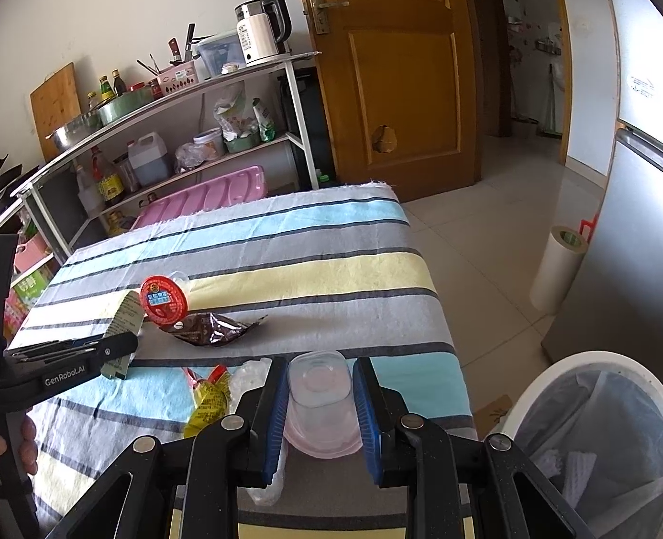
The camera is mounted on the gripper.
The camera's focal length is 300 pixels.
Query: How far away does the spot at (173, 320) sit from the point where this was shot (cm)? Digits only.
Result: 22.1
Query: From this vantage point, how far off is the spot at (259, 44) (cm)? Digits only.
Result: 67.6
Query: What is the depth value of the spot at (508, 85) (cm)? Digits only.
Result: 189.7
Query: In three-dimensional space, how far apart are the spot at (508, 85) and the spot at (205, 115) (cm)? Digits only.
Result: 247.1
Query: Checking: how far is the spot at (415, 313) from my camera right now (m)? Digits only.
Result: 0.197
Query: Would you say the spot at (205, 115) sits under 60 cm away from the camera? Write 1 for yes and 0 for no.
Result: 0
